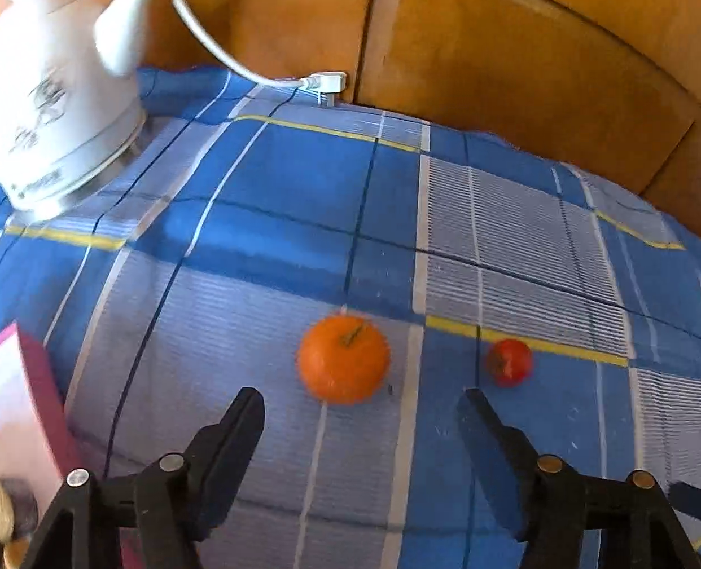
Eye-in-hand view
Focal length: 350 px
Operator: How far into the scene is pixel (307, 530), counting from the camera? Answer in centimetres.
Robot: It's roughly 12.0 centimetres from the lens.
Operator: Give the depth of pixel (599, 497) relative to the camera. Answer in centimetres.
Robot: 5.4 centimetres, roughly.
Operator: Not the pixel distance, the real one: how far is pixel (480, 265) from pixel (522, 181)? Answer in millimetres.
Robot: approx 121 millimetres
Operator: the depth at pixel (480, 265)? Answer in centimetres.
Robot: About 21.4 centimetres.
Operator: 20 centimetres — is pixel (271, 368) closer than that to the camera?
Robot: yes
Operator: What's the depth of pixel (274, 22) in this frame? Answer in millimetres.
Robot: I'd say 259 millimetres.
